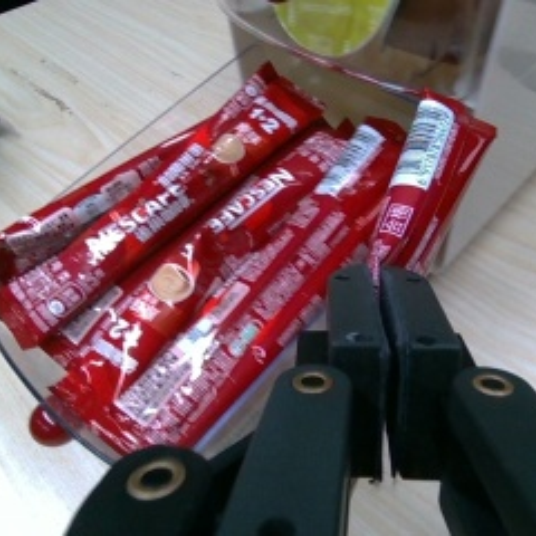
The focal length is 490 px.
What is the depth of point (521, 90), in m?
0.180
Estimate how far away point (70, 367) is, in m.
0.169
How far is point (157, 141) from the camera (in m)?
0.215
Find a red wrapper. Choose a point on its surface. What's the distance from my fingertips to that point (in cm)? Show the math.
Where the fingertips would meet: at (363, 296), depth: about 11.2 cm
Red wrapper: at (45, 295), depth: about 16.6 cm
Ahead = object depth - fingertip depth = 16.6 - 11.2 = 5.4 cm
Right of the fingertips: about -10.5 cm
Down from the fingertips: about 0.3 cm
Total distance = sqrt(ahead^2 + right^2 + down^2) = sqrt(5.4^2 + (-10.5)^2 + 0.3^2) = 11.8 cm
